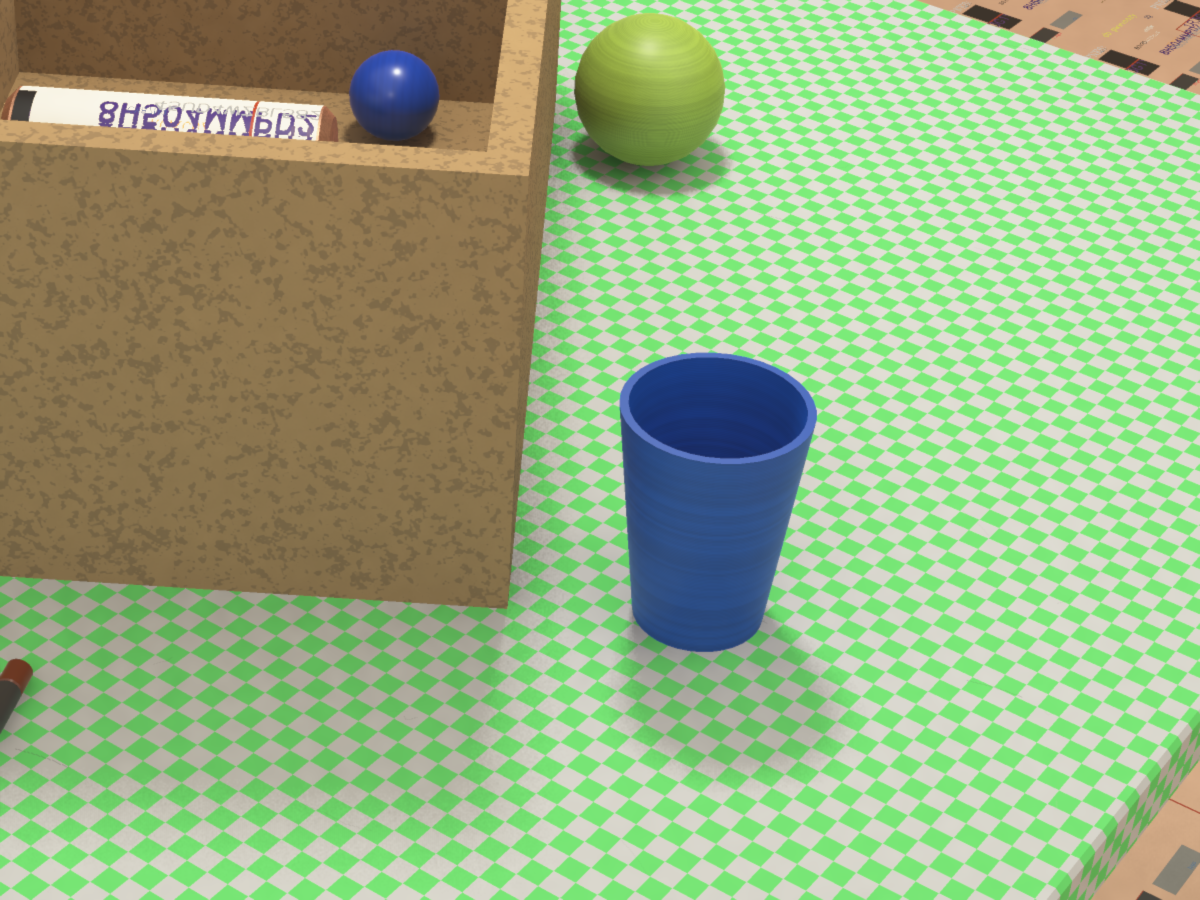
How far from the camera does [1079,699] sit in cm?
87.2

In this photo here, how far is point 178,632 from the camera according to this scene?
2.865 feet

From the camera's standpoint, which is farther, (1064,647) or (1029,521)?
(1029,521)

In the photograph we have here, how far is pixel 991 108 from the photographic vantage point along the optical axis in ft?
4.02

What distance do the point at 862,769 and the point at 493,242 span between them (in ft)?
0.68

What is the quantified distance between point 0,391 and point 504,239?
0.18 meters

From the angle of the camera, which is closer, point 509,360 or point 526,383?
point 509,360

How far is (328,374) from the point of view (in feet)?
2.76

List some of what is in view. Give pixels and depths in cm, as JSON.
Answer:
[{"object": "cup", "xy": [709, 504], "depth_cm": 83.6}]

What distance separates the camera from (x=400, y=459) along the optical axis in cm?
85.9

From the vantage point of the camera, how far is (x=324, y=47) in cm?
117.8

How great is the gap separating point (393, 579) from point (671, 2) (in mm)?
502

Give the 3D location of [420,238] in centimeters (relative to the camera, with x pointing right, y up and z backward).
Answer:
(-5.6, 6.6, -81.0)

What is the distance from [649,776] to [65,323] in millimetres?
237

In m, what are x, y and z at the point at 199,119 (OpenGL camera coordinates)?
(-0.163, 0.135, -1.055)

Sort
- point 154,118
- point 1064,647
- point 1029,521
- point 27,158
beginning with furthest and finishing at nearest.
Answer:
point 154,118, point 1029,521, point 1064,647, point 27,158

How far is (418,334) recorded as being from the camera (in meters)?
0.83

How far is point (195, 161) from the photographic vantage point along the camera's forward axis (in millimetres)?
797
